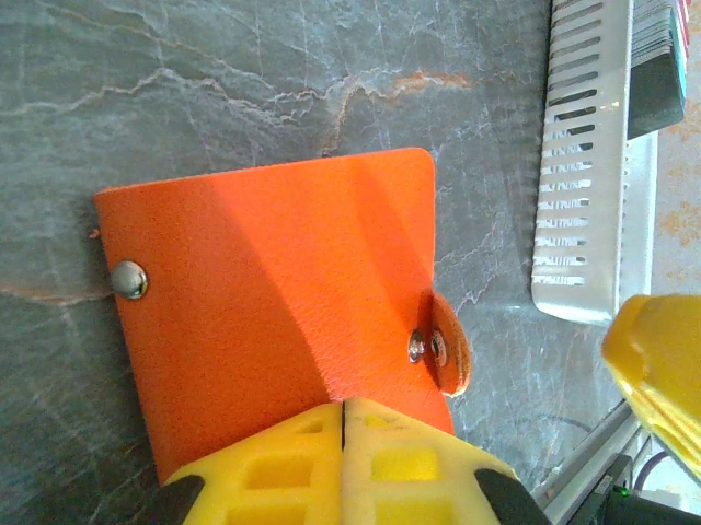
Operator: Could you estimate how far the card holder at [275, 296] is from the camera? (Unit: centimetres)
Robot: 8.0
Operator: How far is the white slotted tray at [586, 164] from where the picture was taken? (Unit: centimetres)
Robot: 21.0
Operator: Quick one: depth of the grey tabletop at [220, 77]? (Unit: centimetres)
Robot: 8.8
